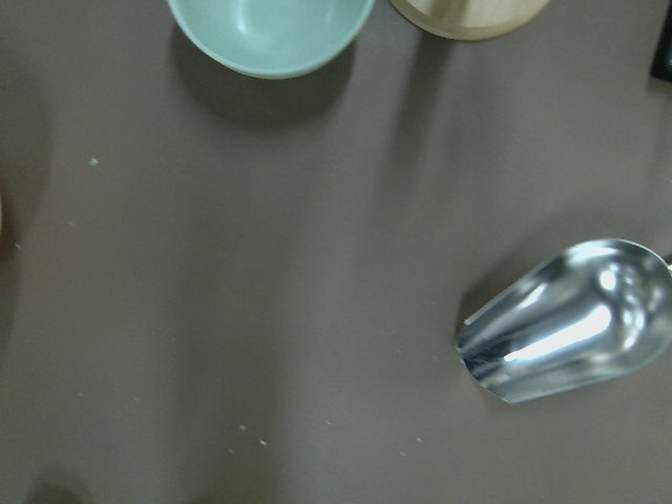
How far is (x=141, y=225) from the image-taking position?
14.13 inches

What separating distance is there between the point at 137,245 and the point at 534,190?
30.0 centimetres

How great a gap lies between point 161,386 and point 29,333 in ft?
0.34

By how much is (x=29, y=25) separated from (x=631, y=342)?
1.607 feet

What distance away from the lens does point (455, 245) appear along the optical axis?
0.36m

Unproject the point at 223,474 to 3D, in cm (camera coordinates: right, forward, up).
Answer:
(-8.6, 36.5, -16.8)

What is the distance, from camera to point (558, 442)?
0.37 meters

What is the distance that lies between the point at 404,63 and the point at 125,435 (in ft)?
1.14

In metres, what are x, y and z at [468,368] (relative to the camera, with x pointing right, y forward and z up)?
(0.098, 0.362, -0.088)

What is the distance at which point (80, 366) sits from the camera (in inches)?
14.18

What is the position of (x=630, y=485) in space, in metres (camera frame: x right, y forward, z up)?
(0.227, 0.374, -0.182)

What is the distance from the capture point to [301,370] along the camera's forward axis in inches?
14.36

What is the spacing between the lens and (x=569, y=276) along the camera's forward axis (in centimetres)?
33.7

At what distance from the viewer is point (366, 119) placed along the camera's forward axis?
14.25 inches

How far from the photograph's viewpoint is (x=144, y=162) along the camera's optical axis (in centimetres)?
35.8

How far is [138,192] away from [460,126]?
0.802 feet

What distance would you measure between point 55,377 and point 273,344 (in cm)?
16.4

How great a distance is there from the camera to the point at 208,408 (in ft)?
1.19
